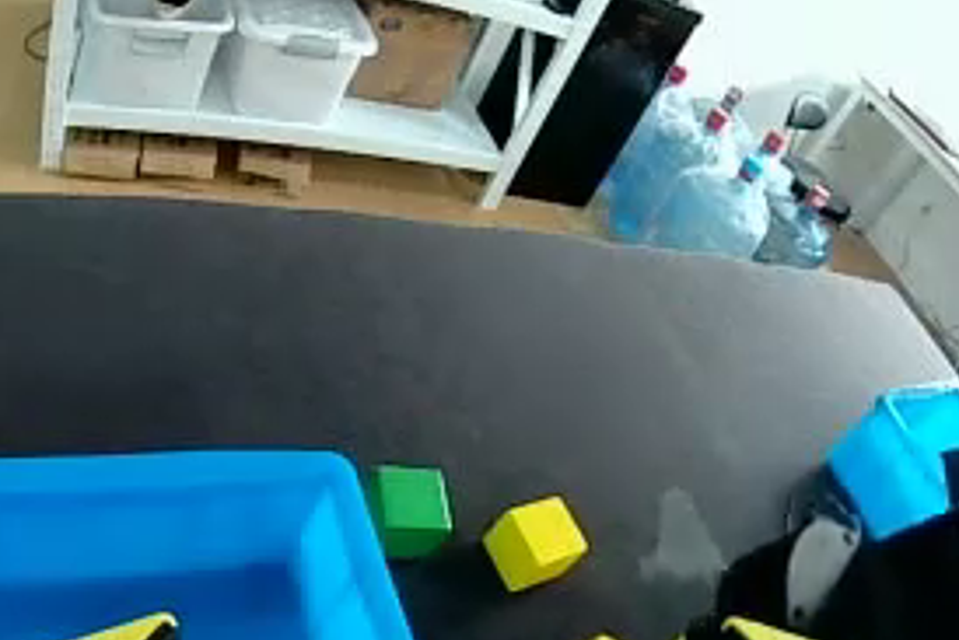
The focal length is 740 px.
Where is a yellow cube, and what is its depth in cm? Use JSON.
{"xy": [533, 540], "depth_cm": 31.7}
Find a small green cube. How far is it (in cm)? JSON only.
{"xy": [407, 501], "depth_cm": 31.0}
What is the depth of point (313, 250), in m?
0.429
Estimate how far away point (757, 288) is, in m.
0.641
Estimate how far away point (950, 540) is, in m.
0.172
